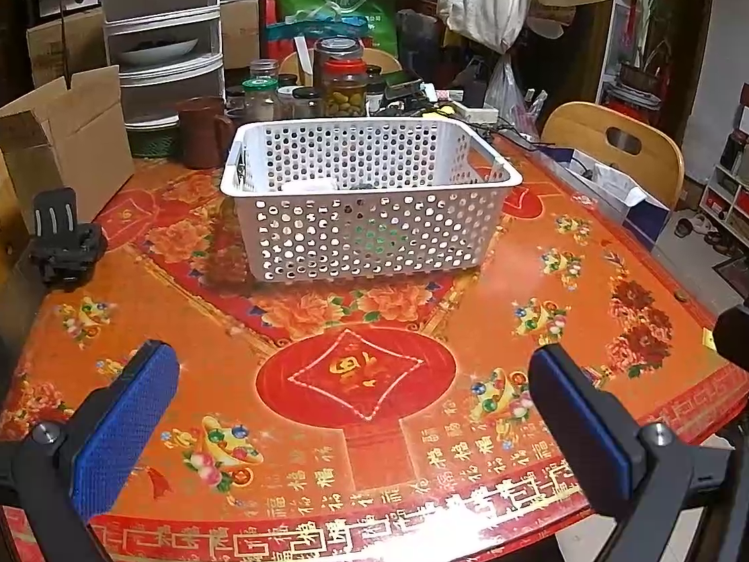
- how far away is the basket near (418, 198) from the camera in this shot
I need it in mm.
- It's about 391 mm away.
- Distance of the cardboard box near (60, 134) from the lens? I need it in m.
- 0.440 m or so.
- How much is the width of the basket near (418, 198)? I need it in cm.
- Something like 27.2 cm.
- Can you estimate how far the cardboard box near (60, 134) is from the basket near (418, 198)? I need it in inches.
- That's roughly 18.3 in.
